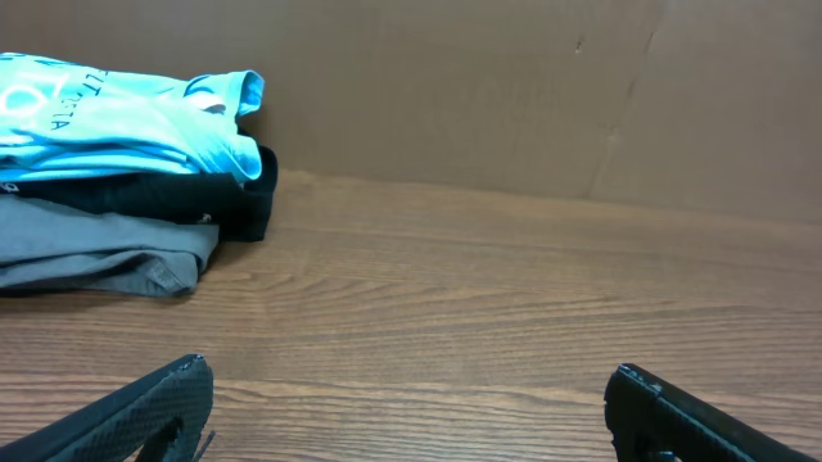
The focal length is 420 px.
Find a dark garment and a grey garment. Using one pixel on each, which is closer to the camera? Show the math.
Dark garment: pixel (186, 199), depth: about 35.4 cm
Grey garment: pixel (69, 249), depth: about 30.7 cm
Compare the depths: 30.7 < 35.4
Closer to the camera: grey garment
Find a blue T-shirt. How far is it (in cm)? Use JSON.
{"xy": [95, 122], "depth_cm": 33.8}
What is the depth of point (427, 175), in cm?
61.8
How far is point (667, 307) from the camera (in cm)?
43.6
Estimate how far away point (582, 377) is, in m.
0.333
